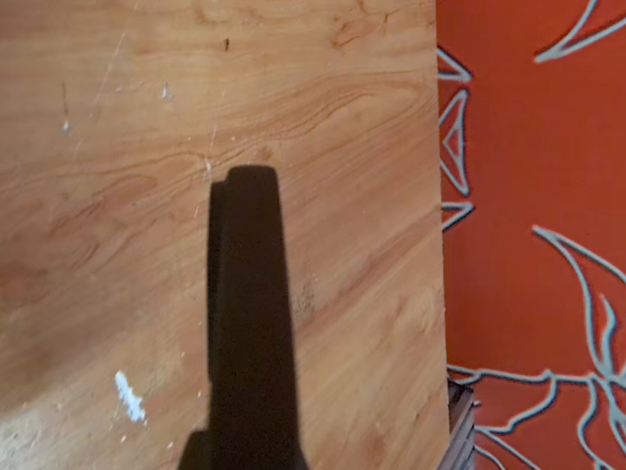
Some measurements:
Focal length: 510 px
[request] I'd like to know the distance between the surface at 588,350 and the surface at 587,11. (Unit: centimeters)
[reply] 31.9
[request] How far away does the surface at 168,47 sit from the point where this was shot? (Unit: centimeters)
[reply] 21.6
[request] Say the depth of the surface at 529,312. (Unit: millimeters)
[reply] 622
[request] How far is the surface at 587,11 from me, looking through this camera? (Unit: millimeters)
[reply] 487
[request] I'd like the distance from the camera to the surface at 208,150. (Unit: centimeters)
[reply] 24.6
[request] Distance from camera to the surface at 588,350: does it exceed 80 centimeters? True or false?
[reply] false
